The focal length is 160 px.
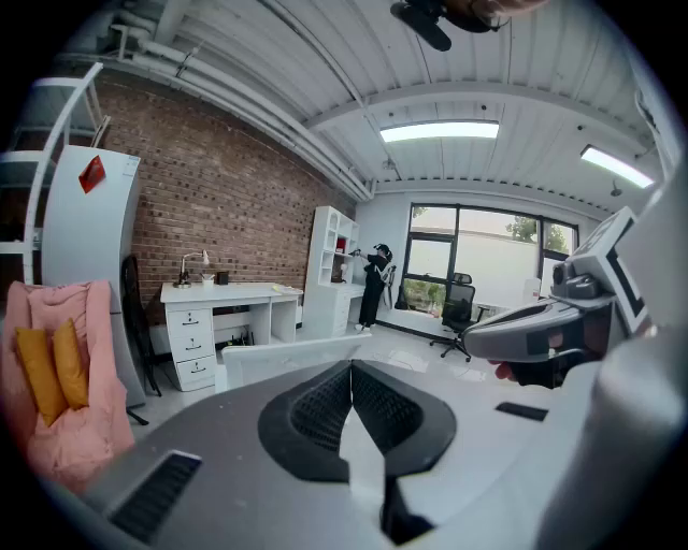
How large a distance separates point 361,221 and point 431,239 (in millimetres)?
1488

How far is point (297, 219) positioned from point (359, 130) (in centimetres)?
150.7

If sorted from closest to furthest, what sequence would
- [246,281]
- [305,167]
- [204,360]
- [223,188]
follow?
[204,360] < [223,188] < [246,281] < [305,167]

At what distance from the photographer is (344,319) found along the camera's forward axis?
244.4 centimetres

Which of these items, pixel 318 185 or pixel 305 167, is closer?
pixel 305 167

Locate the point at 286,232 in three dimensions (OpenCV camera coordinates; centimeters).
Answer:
(-81.3, -59.6, 209.4)

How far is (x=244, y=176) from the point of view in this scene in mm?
1455

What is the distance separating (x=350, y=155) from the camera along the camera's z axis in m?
2.277

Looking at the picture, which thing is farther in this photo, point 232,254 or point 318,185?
point 318,185

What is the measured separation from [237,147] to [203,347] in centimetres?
196.9

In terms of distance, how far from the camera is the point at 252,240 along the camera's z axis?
170.3 centimetres

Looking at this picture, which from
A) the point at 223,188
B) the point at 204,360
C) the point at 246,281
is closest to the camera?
the point at 204,360

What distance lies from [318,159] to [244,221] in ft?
4.414

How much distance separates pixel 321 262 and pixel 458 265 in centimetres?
239.6

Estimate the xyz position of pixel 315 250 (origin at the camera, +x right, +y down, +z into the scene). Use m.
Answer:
(-0.461, -0.382, 2.394)

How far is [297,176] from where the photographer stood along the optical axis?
6.722 feet

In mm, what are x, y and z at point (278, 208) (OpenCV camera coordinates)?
(-872, -875, 1926)

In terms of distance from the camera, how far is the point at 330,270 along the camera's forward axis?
8.468 feet

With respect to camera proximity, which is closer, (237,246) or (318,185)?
(237,246)

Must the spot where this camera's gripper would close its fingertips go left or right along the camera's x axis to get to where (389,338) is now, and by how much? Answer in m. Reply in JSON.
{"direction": "right", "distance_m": 0.718}

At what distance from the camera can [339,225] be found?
8.188ft

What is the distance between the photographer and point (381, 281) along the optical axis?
9.122 ft

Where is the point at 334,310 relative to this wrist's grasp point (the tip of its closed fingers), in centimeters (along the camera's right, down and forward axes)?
(-16.3, 42.7, 208.1)

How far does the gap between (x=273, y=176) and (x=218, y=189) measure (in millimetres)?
721

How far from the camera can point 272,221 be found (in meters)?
1.889

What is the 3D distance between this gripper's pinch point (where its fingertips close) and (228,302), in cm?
132.9

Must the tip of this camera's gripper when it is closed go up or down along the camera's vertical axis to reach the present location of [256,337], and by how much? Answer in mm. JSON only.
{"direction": "down", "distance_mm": 630}
